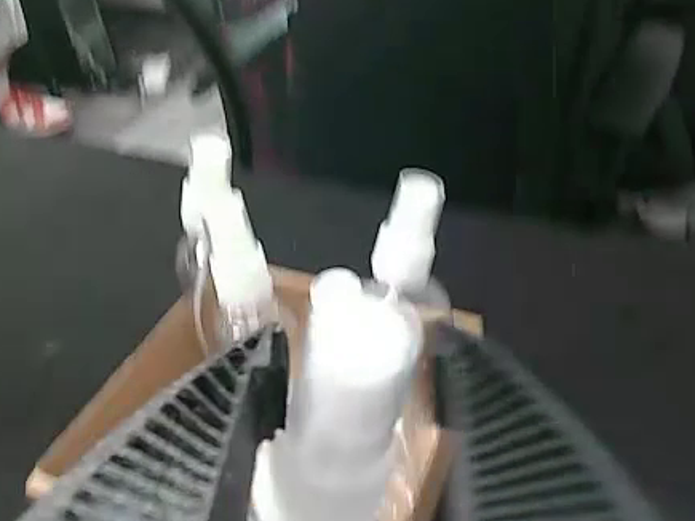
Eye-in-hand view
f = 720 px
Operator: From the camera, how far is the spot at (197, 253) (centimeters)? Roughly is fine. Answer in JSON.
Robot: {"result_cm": 32}
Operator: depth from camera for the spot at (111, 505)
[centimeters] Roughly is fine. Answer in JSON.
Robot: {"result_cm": 9}
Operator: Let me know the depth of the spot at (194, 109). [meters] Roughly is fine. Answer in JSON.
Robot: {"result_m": 2.09}
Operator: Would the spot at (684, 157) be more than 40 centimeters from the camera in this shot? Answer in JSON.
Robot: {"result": true}
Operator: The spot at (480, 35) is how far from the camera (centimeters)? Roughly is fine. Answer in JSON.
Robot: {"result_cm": 64}
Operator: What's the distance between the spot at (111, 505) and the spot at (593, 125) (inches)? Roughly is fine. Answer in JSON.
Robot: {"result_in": 33}
